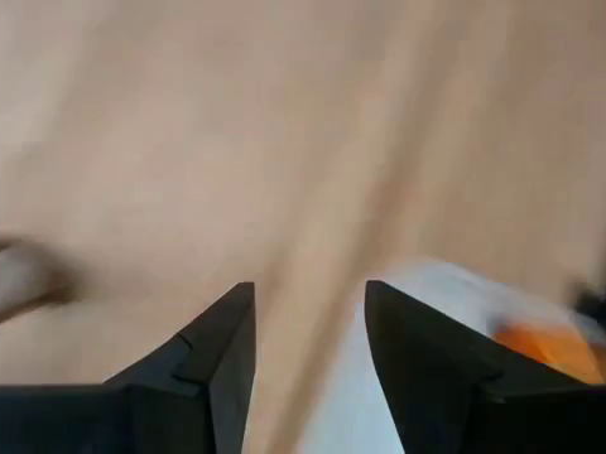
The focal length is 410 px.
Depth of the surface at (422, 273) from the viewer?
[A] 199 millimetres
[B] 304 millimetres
B
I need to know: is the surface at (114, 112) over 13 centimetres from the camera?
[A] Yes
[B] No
A
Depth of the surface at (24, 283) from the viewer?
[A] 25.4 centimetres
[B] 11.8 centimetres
A
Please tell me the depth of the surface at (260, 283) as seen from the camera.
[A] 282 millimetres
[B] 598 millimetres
A
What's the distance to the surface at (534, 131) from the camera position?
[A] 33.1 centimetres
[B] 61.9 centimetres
A
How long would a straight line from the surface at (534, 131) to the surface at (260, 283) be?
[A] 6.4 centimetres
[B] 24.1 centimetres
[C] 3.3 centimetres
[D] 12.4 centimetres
B
